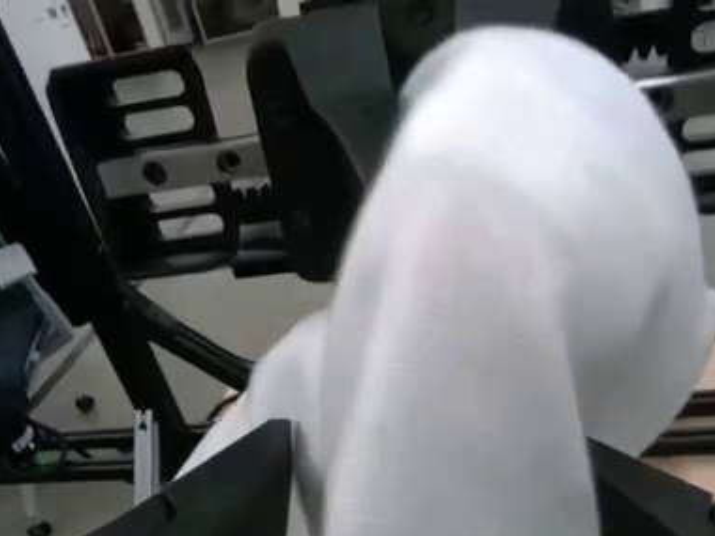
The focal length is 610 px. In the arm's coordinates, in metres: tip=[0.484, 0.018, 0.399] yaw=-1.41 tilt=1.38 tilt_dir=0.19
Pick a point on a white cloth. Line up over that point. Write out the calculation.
White cloth: at (508, 339)
Spot straight below the gripper: (416, 445)
Gap right in the picture: about 0.016 m
Gap up in the picture: about -0.016 m (as if seen from straight overhead; perspective puts the point's pixel above the landing spot)
Picture right, in the arm's axes = (cos(yaw), sin(yaw)) = (cos(-1.41), sin(-1.41)) = (0.160, -0.987)
Picture up, in the arm's axes = (-sin(yaw), cos(yaw)) = (0.987, 0.160)
Move = gap right * picture right + gap up * picture up = 0.016 * (0.160, -0.987) + (-0.016) * (0.987, 0.160) = (-0.013, -0.018) m
New position = tip + move = (0.484, 0.018) + (-0.013, -0.018) = (0.471, 0.000) m
Distance to move = sqrt((-0.013)^2 + (-0.018)^2) = 0.022 m
Lined up to begin with (within 0.02 m)? 0.022 >= 0.02, so no
